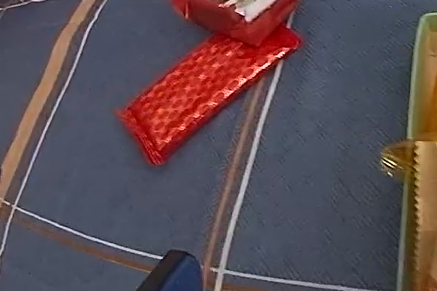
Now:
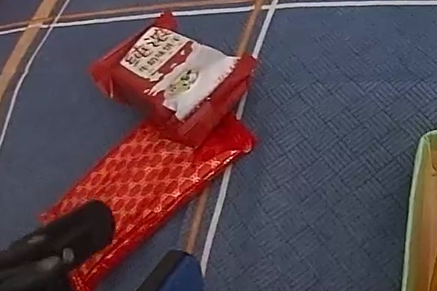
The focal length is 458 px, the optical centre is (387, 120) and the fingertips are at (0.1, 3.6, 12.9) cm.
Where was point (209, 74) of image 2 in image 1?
out of view
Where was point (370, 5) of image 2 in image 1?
out of view
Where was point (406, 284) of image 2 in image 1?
[412, 109]
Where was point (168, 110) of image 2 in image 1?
[239, 15]
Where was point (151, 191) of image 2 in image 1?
[219, 80]
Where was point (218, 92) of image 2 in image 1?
[276, 5]
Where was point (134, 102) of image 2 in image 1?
[204, 20]
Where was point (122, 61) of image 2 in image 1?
out of view
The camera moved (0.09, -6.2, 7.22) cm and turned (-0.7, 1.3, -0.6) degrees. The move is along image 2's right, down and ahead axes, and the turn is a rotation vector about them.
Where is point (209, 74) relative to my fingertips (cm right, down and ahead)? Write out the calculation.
Match in image 1: out of view, so can't triangulate
Depth ≈ 19.0 cm
Right of the camera ≈ -7.8 cm
Down from the camera ≈ -2.0 cm
Offset = (right, down, depth) - fingertips = (-7.8, -2.0, 19.0) - (0.1, 3.6, 12.9) = (-7.9, -5.6, 6.1) cm
Is that point where the fingertips would close? no
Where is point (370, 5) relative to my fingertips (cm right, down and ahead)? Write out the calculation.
Match in image 1: out of view, so can't triangulate
Depth ≈ 23.2 cm
Right of the camera ≈ -0.9 cm
Down from the camera ≈ -6.0 cm
Offset = (right, down, depth) - fingertips = (-0.9, -6.0, 23.2) - (0.1, 3.6, 12.9) = (-1.0, -9.6, 10.3) cm
Is that point where the fingertips would close? no
